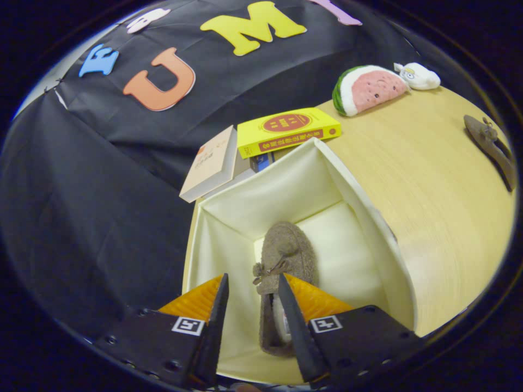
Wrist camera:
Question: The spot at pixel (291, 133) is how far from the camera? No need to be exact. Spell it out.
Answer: three hundred ninety millimetres

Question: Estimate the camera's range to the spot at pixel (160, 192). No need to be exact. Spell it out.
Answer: eight hundred seven millimetres

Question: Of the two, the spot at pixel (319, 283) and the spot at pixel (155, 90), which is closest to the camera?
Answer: the spot at pixel (319, 283)

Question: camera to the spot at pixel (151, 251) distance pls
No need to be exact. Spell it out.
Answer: six hundred ninety-six millimetres

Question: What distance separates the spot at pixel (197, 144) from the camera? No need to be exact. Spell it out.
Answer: seven hundred sixty-three millimetres

